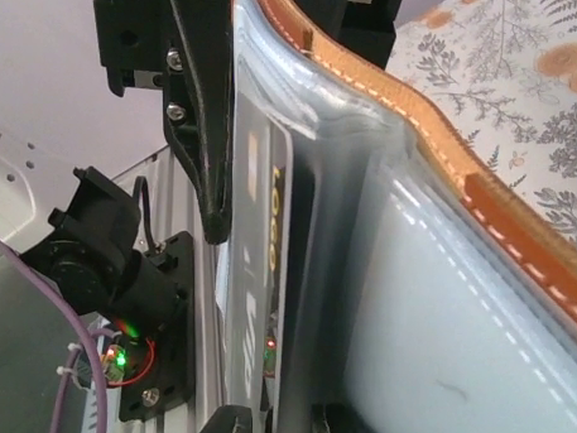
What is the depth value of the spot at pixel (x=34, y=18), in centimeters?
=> 61.7
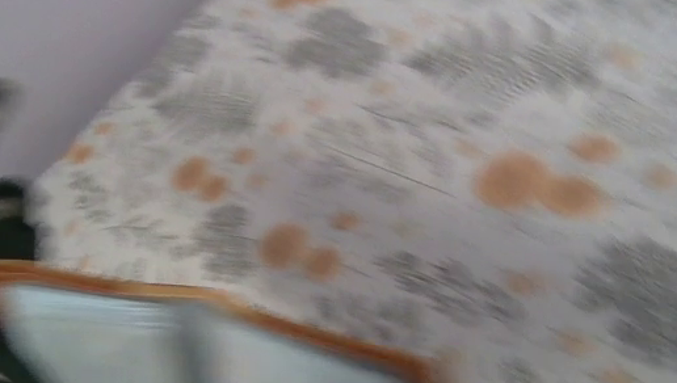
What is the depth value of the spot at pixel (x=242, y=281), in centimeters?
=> 42.9
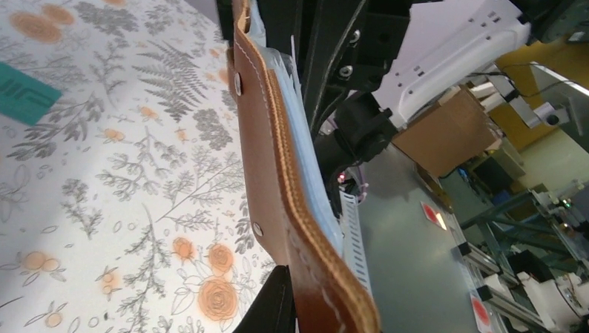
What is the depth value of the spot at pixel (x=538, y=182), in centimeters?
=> 506.3
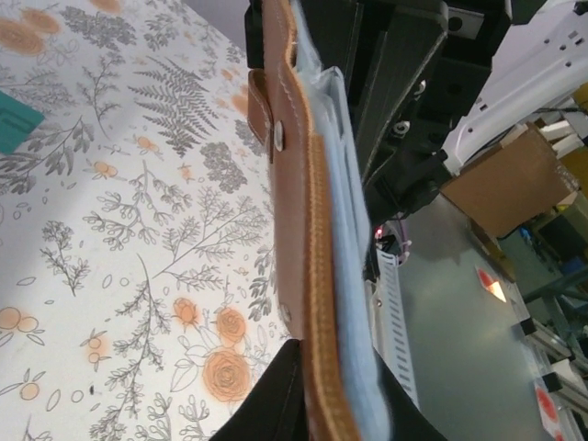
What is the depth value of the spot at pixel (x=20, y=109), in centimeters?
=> 31.0
